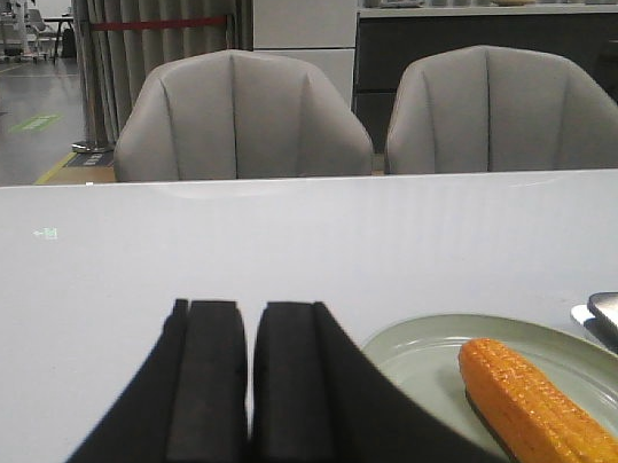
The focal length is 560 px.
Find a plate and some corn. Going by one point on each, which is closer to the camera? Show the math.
Plate: pixel (415, 352), depth ≈ 42.3 cm
Corn: pixel (557, 441), depth ≈ 29.4 cm
Depths: 29.4 < 42.3
Answer: corn
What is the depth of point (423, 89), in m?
1.128
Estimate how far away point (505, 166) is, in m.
1.164
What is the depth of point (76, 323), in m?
0.494
